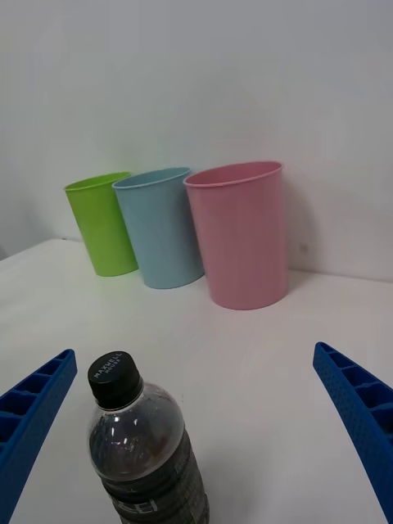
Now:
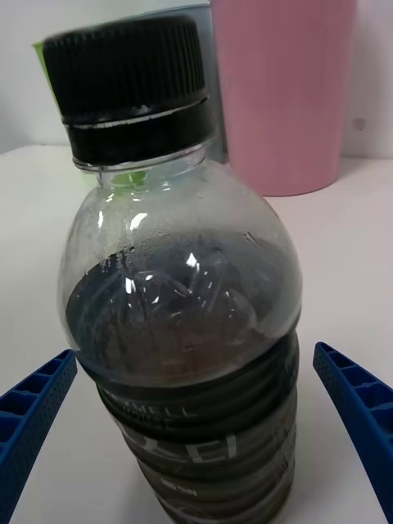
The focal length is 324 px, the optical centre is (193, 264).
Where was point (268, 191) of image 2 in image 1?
[233, 306]
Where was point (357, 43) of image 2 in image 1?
[293, 199]
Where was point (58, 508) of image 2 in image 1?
out of view
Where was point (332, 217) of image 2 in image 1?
[274, 332]
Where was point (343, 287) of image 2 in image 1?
[266, 396]
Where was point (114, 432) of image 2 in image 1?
[109, 500]
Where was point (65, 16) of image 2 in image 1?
[88, 156]
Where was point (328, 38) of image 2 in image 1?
[262, 214]
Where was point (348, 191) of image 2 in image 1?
[291, 307]
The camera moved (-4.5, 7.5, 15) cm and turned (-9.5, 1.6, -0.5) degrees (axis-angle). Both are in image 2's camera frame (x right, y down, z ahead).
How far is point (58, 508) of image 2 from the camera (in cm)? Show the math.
In image 1: out of view, so can't triangulate
Estimated depth ≈ 15.8 cm
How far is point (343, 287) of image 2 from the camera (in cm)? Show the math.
In image 1: (266, 396)
Lens distortion: small
Corrected for the turn = (266, 396) rotated by (9.5, -1.6, 0.5) degrees = (252, 337)
Disparity in x = 252 − 343 = -91 px
Pixels from centre = 252 − 193 = 59 px
Depth = (focal length × move right − pixels from centre × move ahead) ÷ disparity = (324 × (-4.5) − 59 × 15) ÷ (-91) = (-1458 − 885) ÷ (-91) = -2343 ÷ (-91) = 25.7 cm
